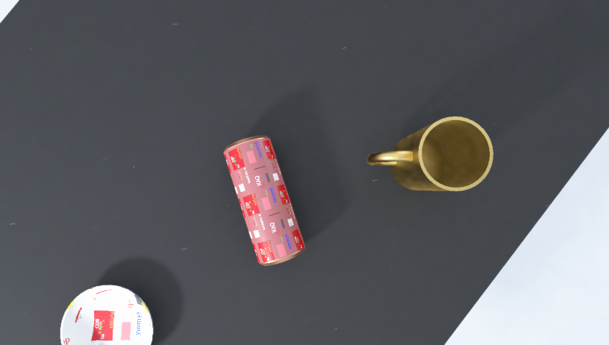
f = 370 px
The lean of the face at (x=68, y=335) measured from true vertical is 28 degrees.
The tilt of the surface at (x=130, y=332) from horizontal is 0 degrees.
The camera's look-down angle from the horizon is 88 degrees.
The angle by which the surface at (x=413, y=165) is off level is 90 degrees.
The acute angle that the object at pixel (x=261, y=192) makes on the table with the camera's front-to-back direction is 14 degrees.
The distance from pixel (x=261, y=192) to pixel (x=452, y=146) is 20.9 cm.
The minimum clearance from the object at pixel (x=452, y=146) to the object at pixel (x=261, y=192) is 9.2 cm.
